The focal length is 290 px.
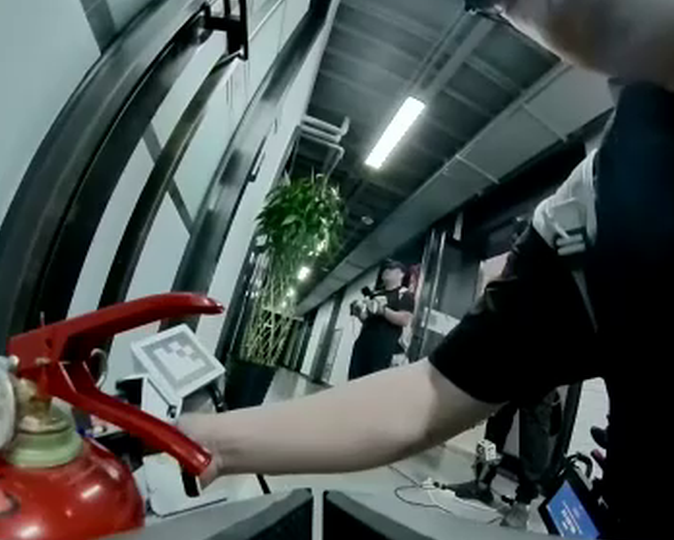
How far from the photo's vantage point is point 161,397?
18.5cm

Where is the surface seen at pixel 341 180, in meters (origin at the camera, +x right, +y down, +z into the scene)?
(0.082, -1.411, 4.728)

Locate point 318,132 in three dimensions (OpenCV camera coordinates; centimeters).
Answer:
(-19.2, -158.9, 338.1)

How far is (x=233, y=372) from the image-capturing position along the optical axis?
1802mm

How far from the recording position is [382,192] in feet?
15.47

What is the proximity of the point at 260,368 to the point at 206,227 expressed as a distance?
1.02m

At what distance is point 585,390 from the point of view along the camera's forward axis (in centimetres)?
174.7

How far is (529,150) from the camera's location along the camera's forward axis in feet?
9.20

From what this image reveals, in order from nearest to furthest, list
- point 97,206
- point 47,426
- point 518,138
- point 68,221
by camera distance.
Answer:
point 47,426 → point 68,221 → point 97,206 → point 518,138

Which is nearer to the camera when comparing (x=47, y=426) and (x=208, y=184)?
(x=47, y=426)

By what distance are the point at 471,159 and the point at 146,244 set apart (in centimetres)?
341.9

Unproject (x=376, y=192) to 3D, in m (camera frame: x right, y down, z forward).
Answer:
(0.627, -1.241, 4.773)

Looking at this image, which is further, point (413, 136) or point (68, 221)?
point (413, 136)

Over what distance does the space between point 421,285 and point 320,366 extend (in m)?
2.12

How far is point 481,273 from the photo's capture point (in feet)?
13.08

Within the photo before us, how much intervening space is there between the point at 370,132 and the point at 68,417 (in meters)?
4.09

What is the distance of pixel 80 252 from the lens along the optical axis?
41.8cm

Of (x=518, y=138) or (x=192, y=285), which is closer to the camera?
(x=192, y=285)

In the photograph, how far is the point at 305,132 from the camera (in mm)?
3414

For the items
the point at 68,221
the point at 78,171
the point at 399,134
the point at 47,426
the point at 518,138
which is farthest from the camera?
the point at 399,134

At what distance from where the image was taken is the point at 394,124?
3.22 meters

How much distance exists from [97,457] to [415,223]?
4.85 meters

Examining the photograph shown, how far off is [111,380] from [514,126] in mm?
3538
